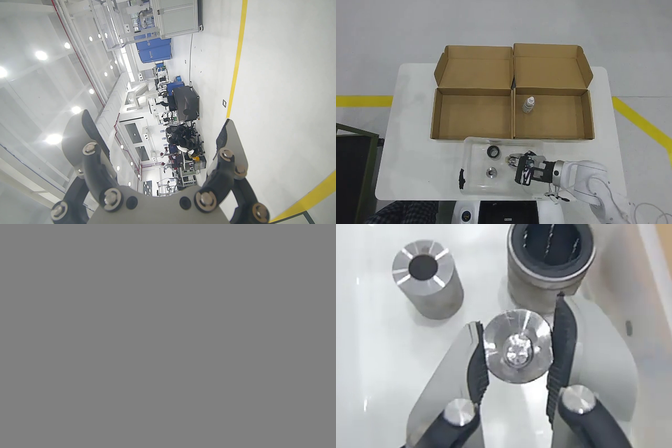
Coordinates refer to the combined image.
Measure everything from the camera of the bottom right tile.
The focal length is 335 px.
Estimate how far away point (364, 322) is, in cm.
24.5
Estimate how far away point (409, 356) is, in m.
0.24
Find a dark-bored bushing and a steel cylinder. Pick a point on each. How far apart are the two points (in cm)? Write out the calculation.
Dark-bored bushing: pixel (549, 248), depth ~ 21.6 cm
Steel cylinder: pixel (429, 282), depth ~ 20.2 cm
Difference across the image ~ 7.7 cm
Depth difference = 21.6 - 20.2 = 1.4 cm
Total distance = sqrt(difference across the image**2 + depth difference**2) = sqrt(7.7**2 + 1.4**2) = 7.8 cm
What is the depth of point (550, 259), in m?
0.22
